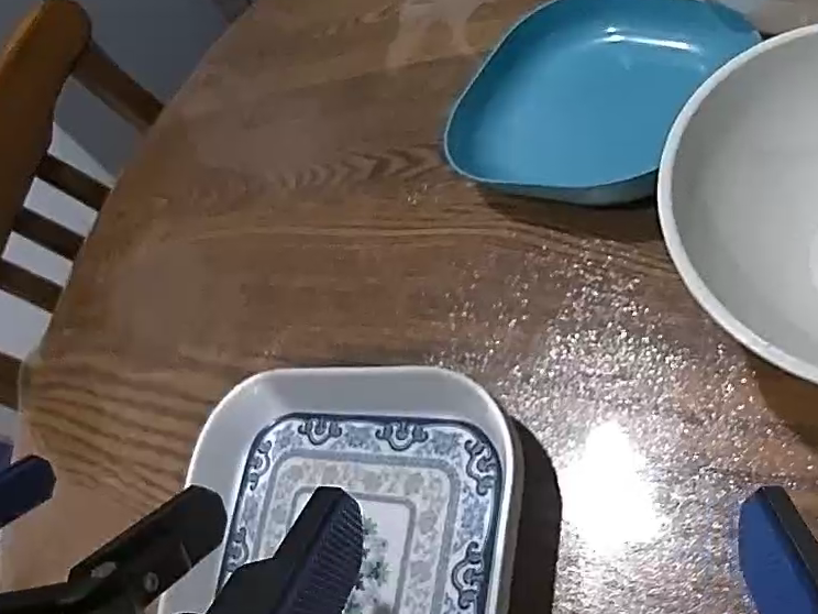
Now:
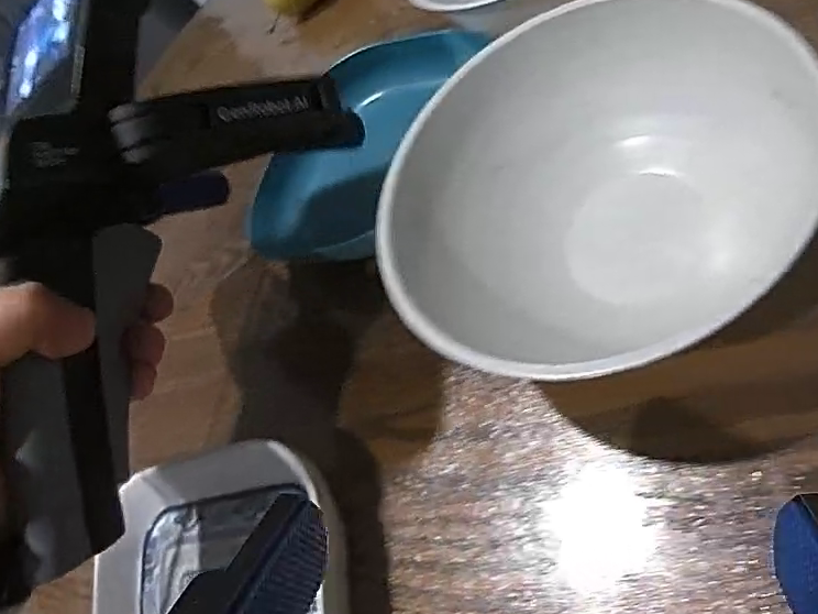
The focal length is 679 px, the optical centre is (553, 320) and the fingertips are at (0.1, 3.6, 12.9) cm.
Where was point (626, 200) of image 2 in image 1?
out of view
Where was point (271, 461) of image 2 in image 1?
[439, 392]
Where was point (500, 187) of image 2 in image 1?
[764, 173]
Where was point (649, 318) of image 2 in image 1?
out of view
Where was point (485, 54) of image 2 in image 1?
[779, 41]
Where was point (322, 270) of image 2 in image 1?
[517, 202]
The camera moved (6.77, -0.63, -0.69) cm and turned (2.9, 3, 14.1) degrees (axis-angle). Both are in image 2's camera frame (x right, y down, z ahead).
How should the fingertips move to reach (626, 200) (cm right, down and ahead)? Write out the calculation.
Match in image 1: out of view, so can't triangulate
Depth ≈ 24.0 cm
Right of the camera = (x - centre x) · depth / focal length = (626 - 553) · 24.0 / 679 = 2.6 cm
Down from the camera = (y - centre y) · depth / focal length = (200 - 320) · 24.0 / 679 = -4.2 cm
From the fingertips = (right, down, depth) - fingertips = (2.6, -4.2, 24.0) - (0.1, 3.6, 12.9) = (2.5, -7.8, 11.1) cm
Between the fingers? no
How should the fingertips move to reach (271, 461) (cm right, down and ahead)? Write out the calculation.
Match in image 1: (439, 392)
Lens distortion: too large to triangulate
Depth ≈ 23.3 cm
Right of the camera ≈ -10.5 cm
Down from the camera ≈ 5.2 cm
From the fingertips = (right, down, depth) - fingertips = (-10.5, 5.2, 23.3) - (0.1, 3.6, 12.9) = (-10.6, 1.6, 10.4) cm
Between the fingers? no
